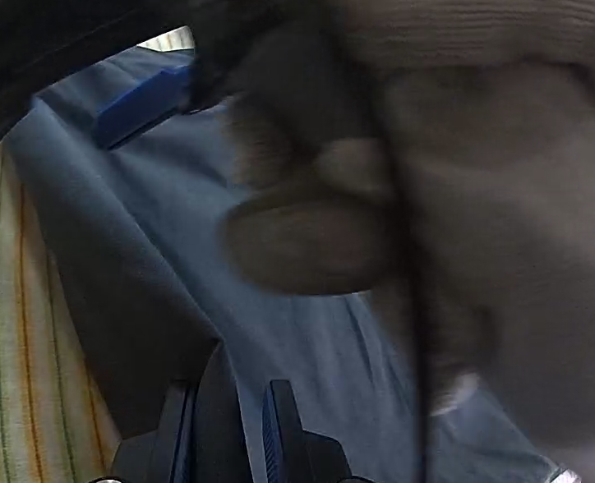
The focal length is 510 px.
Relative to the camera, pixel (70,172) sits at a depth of 6.3 inches.
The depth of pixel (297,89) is 2.7 inches.
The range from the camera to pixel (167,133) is 8.3 inches.
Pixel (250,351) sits 6.5 inches from the camera.
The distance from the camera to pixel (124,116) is 6.6 inches.
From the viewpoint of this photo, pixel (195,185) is 7.9 inches away.
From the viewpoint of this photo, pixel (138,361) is 5.3 inches away.
